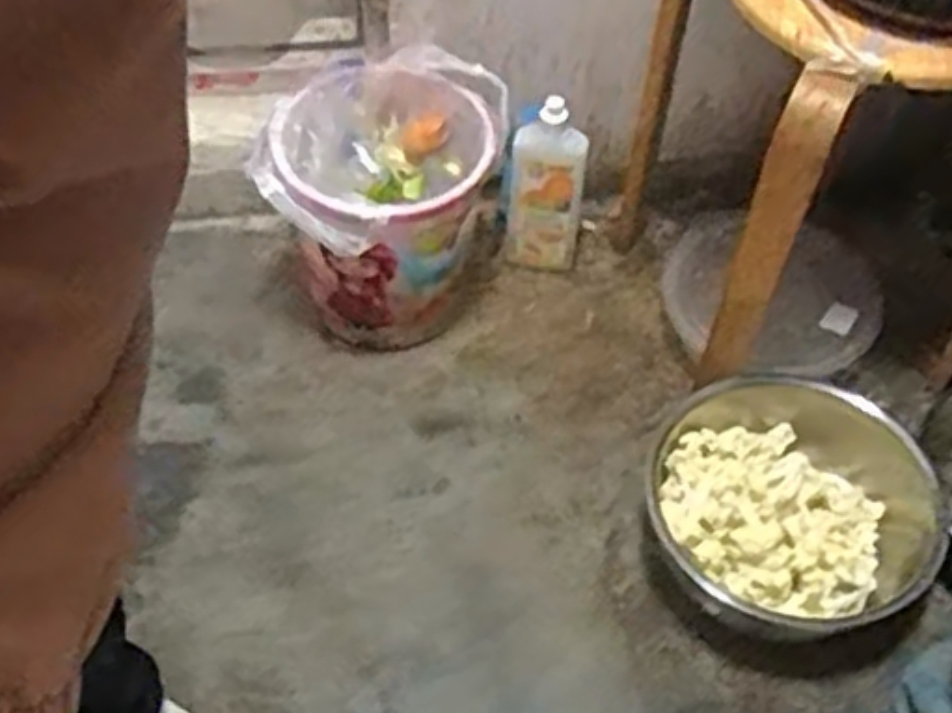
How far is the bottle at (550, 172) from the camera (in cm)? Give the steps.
Edges: (555, 95), (535, 270)
True size ~ 19.0 cm
Size in the image = sqrt((555 - 535)**2 + (270 - 95)**2) = 176 px
Focal length ~ 1120 px
Distance = focal length * true size / size in the image = 1120 * 19.0 / 176 = 120.9 cm
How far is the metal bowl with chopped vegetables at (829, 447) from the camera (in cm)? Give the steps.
Edges: (645, 508), (946, 508)
True size ~ 28.5 cm
Size in the image = 946 - 645 = 301 px
Distance = focal length * true size / size in the image = 1120 * 28.5 / 301 = 106.0 cm
